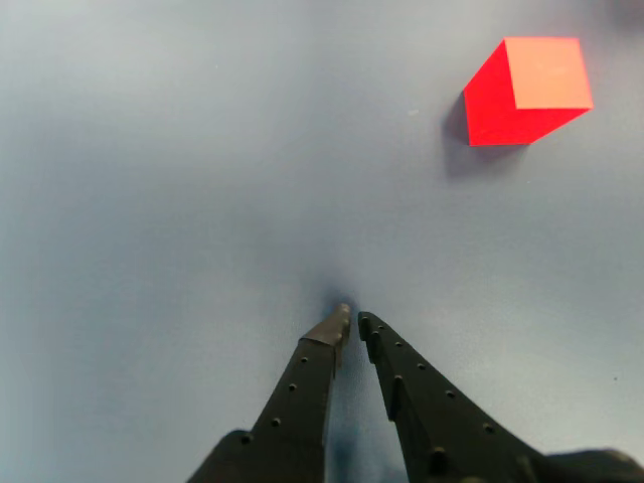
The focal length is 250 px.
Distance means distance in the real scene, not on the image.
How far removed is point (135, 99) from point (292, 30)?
103 mm

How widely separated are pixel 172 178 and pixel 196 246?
0.042 metres

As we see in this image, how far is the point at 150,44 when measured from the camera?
0.151 meters

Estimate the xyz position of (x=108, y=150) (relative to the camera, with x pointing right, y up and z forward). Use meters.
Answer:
(-0.124, 0.054, 0.147)

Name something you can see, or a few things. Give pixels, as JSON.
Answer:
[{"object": "small matte red cube", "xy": [526, 90]}]

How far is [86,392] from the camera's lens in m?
0.138

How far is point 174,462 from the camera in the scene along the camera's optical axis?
13.1 cm

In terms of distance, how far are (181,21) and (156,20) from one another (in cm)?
1.7

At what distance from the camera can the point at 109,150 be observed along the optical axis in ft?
0.483

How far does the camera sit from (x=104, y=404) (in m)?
0.136

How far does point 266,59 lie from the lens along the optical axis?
144 millimetres

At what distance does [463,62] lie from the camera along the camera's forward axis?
13.7 centimetres

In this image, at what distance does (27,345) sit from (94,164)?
0.114 metres

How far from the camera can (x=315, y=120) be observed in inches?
5.50

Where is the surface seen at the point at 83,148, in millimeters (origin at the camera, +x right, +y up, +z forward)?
(-141, 56, 149)
